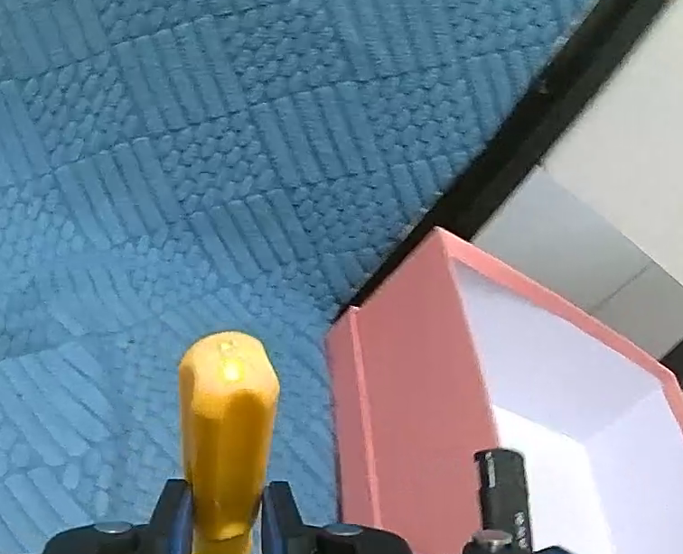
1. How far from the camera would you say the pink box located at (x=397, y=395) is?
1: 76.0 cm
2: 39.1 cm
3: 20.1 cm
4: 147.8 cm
2
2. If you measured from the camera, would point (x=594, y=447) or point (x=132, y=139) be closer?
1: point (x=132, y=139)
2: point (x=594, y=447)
1
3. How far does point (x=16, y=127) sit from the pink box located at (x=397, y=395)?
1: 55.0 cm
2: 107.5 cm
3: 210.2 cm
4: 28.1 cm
4
